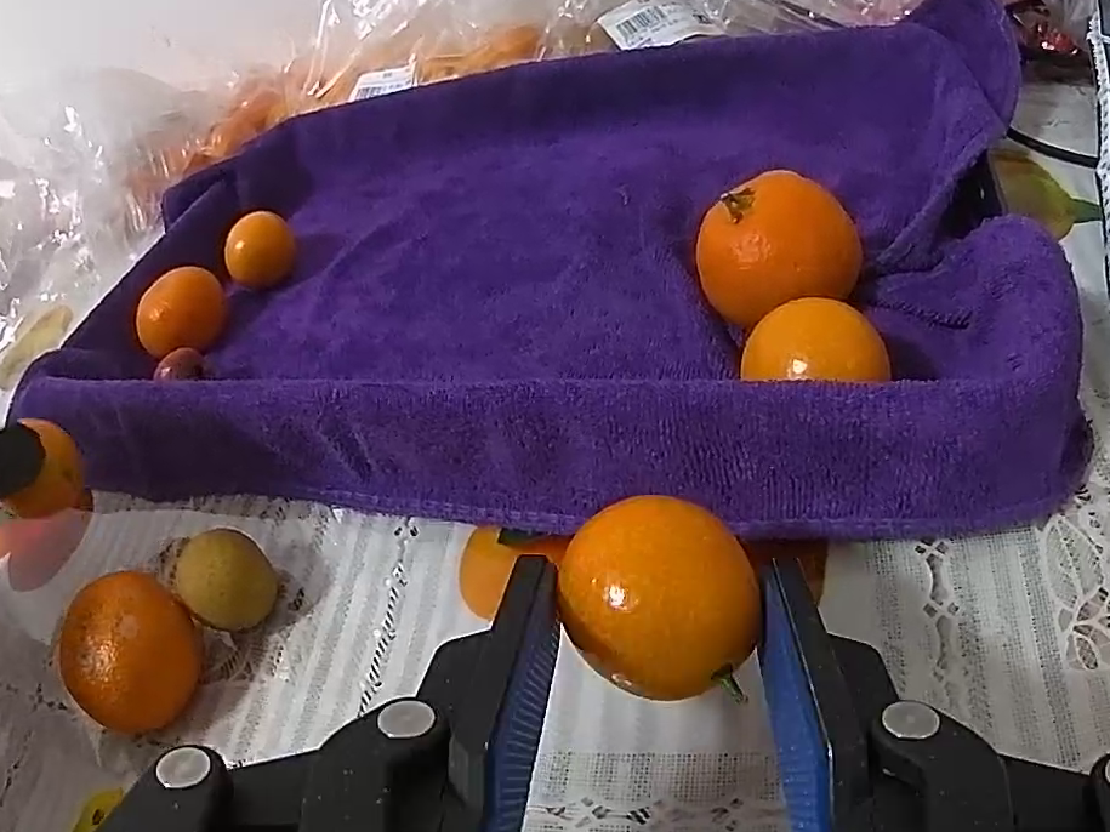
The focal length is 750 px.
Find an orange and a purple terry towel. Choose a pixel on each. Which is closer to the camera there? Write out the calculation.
Orange: at (774, 239), depth ≈ 17.4 cm
Purple terry towel: at (491, 332), depth ≈ 22.4 cm
Comparison: 17.4 < 22.4
Closer: orange
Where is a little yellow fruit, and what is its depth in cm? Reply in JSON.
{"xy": [221, 579], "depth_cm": 15.6}
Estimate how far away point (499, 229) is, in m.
0.267
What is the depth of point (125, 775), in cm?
13.4
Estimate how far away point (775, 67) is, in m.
0.281
